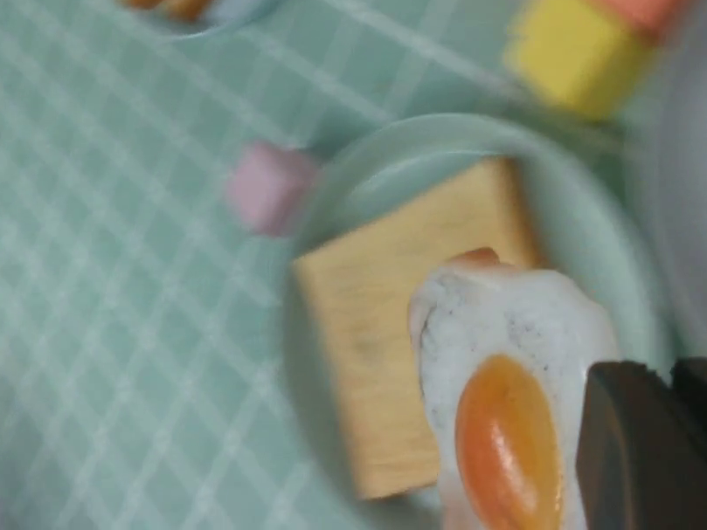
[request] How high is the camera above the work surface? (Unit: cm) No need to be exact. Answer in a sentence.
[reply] The camera is at 30cm.
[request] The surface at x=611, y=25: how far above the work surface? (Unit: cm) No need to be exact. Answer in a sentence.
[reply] It's 4cm up.
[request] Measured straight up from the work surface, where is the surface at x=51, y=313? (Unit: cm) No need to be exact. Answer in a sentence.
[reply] Its height is 0cm.
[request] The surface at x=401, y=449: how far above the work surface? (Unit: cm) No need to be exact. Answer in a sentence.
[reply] Its height is 2cm.
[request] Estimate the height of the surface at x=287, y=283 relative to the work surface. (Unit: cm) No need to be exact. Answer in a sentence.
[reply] It's 2cm up.
